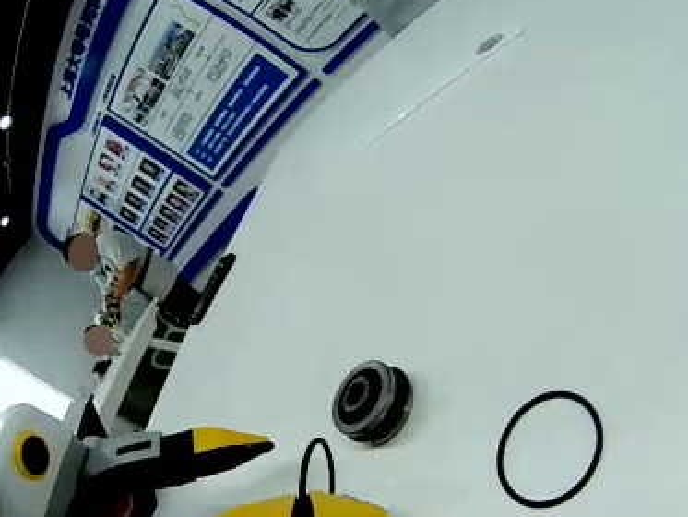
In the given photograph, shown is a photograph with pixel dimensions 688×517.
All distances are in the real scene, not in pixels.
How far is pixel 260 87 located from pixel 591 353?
2.464m

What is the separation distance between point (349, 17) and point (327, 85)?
1.529 feet

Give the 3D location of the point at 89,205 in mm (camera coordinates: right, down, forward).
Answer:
(-2493, -604, 3264)

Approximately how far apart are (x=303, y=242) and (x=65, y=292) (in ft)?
15.202

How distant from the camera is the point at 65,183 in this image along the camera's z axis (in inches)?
120.79

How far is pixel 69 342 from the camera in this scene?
357.1 cm

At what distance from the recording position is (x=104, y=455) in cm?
18.5

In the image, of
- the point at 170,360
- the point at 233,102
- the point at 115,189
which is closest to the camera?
the point at 170,360

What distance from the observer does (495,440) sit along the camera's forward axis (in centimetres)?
13.7

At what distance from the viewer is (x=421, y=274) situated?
248 millimetres

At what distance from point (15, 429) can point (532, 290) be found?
274mm

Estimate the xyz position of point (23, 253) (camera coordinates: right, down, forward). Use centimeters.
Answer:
(-390.1, -20.3, 360.5)

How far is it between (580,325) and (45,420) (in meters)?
0.277

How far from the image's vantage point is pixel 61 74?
218.8 cm

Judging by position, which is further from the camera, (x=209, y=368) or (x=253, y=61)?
(x=253, y=61)

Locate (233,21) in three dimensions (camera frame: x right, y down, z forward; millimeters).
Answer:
(-591, -1409, 1909)

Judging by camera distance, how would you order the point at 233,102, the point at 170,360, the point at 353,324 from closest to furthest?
the point at 353,324
the point at 170,360
the point at 233,102

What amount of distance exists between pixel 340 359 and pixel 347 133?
458mm

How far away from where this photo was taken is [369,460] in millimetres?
179

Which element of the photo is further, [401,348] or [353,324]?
[353,324]

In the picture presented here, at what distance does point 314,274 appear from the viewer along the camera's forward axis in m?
0.382

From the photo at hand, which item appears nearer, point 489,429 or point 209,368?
point 489,429

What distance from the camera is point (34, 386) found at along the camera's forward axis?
312.2cm
